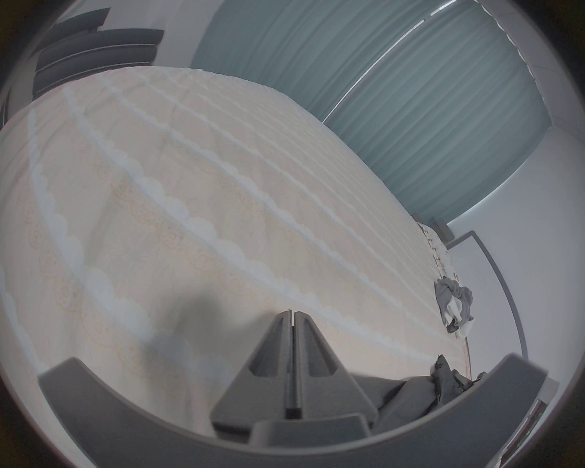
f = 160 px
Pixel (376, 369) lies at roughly fourteen centimetres from the camera.
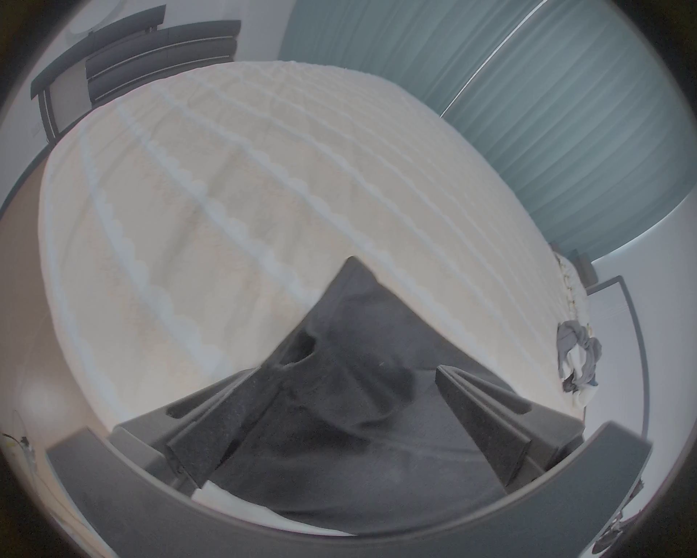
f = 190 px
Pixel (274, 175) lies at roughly seventeen centimetres from the camera.
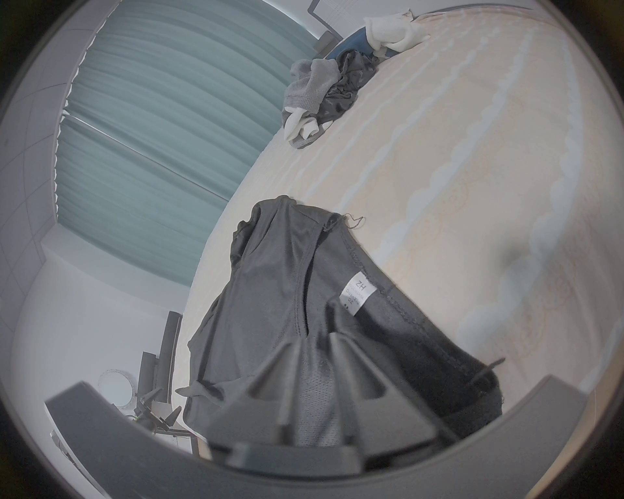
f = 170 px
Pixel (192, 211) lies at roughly one hundred fifty centimetres from the camera.
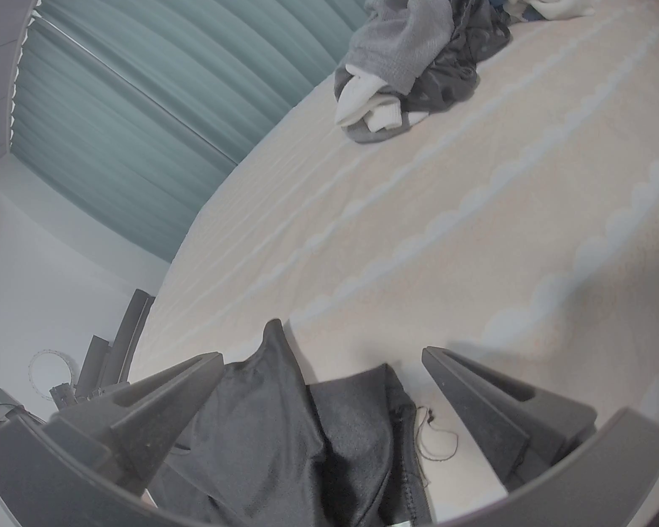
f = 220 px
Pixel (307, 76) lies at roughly one hundred two centimetres from the camera.
